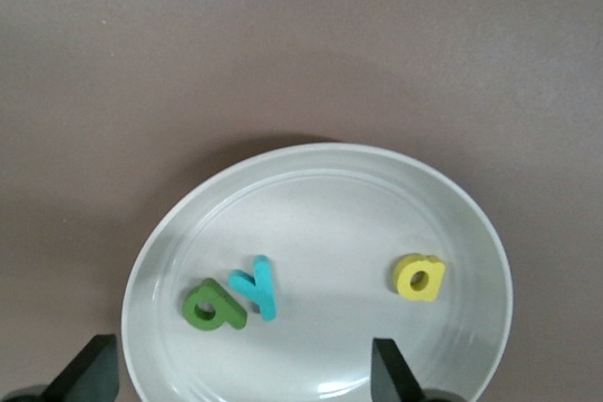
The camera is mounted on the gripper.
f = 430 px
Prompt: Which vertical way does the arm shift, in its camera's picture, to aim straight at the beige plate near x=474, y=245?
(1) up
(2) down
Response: 1

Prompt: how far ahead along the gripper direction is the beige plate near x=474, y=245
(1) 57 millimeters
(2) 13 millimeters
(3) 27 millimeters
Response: 1

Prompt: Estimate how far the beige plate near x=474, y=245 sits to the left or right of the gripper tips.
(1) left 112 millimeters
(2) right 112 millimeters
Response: 2

